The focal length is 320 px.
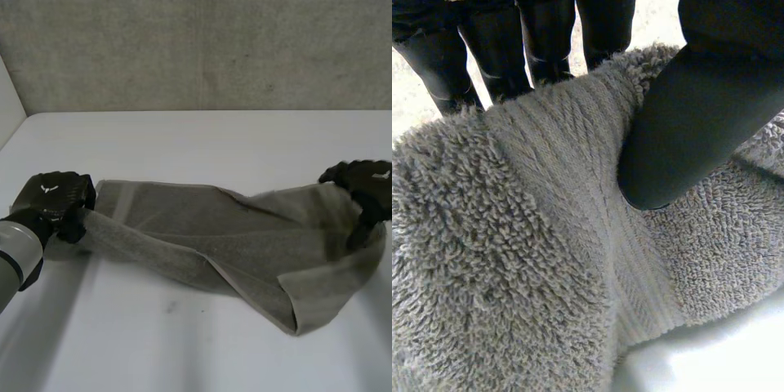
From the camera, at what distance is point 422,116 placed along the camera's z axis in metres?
0.61

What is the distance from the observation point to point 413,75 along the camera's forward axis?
589 millimetres

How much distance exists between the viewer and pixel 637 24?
704mm

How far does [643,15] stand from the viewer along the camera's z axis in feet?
2.30

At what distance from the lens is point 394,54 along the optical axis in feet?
1.87

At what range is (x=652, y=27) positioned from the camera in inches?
28.28
